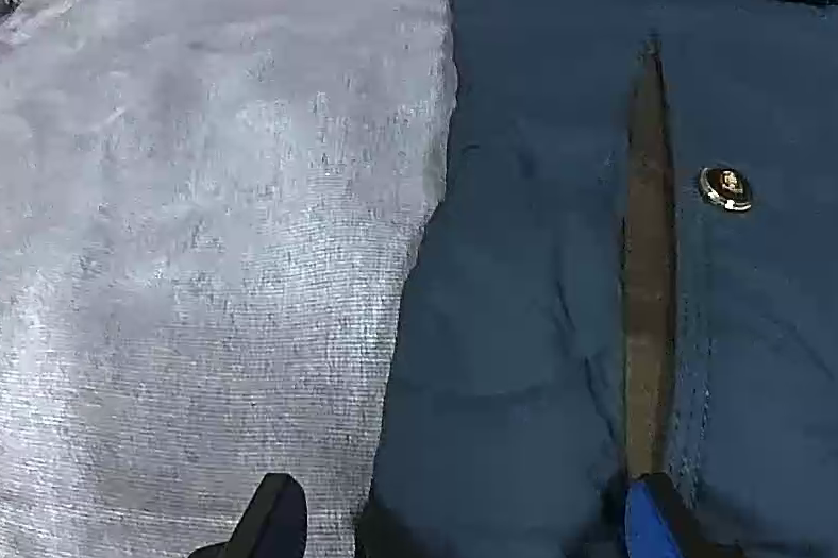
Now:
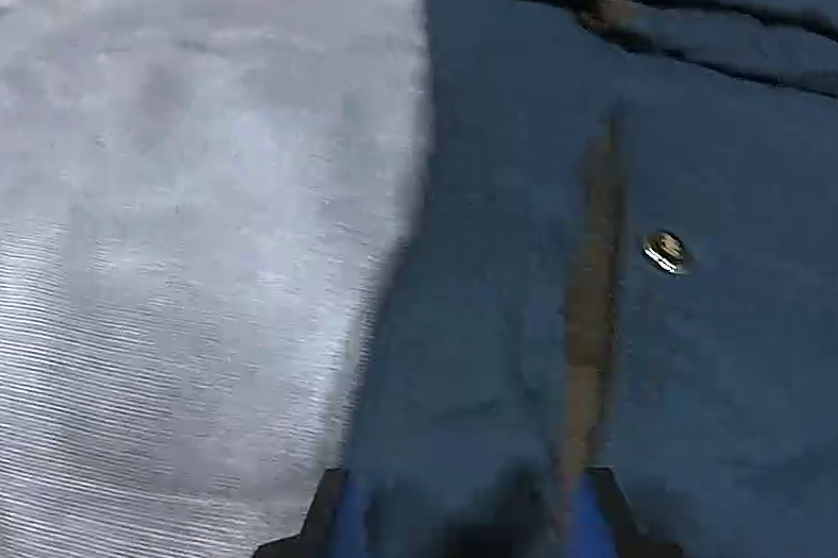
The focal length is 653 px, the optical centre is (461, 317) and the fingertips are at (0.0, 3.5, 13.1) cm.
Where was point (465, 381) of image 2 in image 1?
[510, 361]
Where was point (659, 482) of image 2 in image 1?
[742, 459]
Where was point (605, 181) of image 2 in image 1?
[650, 124]
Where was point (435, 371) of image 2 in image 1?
[477, 354]
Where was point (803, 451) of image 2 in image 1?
out of view
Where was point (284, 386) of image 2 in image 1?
[317, 387]
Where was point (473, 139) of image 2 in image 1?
[501, 99]
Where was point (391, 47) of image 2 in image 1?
[408, 17]
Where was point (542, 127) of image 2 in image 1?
[575, 74]
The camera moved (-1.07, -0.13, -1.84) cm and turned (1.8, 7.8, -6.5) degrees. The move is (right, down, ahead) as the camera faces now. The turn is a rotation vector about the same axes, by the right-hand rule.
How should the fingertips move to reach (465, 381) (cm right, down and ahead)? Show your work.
Match in image 1: (510, 361)
Lens distortion: small
Without the rotation = (510, 361) rotated by (-1.8, -7.8, 6.5) degrees = (415, 382)
Shift in x = 415 - 465 = -50 px
Pixels from centre = 415 - 461 = -46 px
Depth = (focal length * move right - pixels from centre * move ahead) / shift = (653 * (-1.07) - (-46) * (-1.84)) / (-50) = (-698.71 - 84.64) / (-50) = -783.35 / (-50) = 15.7 cm
Right of the camera = (x - centre x) * depth / focal length = (465 - 461) * 15.7 / 653 = 0.1 cm
Down from the camera = (y - centre y) * depth / focal length = (381 - 317) * 15.7 / 653 = 1.5 cm
From the fingertips = (right, down, depth) - fingertips = (0.1, 1.5, 15.7) - (0.0, 3.5, 13.1) = (0.1, -2.0, 2.6) cm
If I closed now, would that point be between the fingertips? no
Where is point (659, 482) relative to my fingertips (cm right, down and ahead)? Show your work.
Match in image 1: (742, 459)
Lens distortion: too large to triangulate
Depth by eye ~ 14.3 cm
Right of the camera ~ 4.6 cm
Down from the camera ~ 3.8 cm
From the fingertips = (right, down, depth) - fingertips = (4.6, 3.8, 14.3) - (0.0, 3.5, 13.1) = (4.6, 0.3, 1.2) cm
If I closed now, would that point be between the fingertips? maybe
